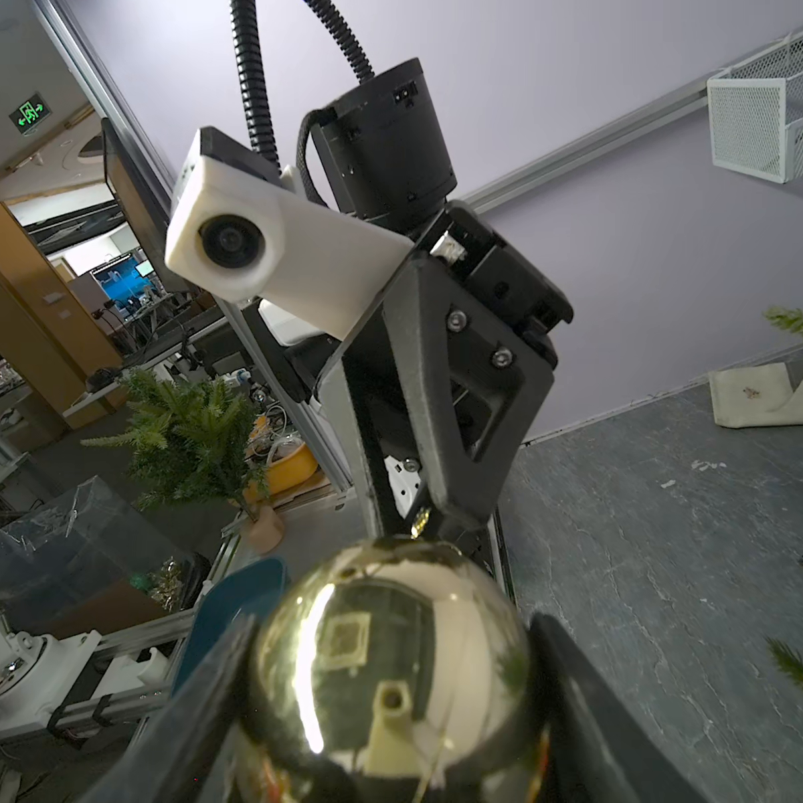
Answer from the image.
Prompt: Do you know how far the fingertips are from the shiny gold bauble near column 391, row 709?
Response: about 3.0 cm

